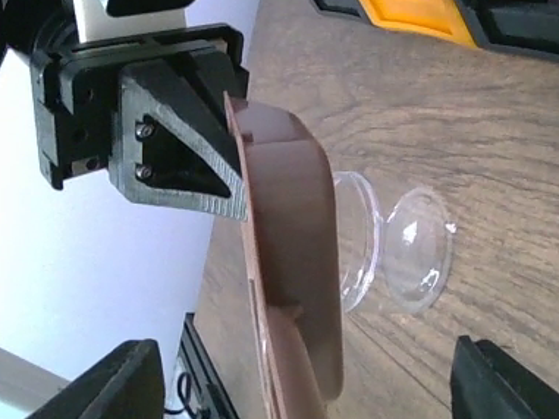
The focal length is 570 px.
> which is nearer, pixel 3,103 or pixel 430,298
pixel 430,298
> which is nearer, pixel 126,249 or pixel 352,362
pixel 352,362
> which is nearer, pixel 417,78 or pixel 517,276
pixel 517,276
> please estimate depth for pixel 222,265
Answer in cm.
77.0 centimeters
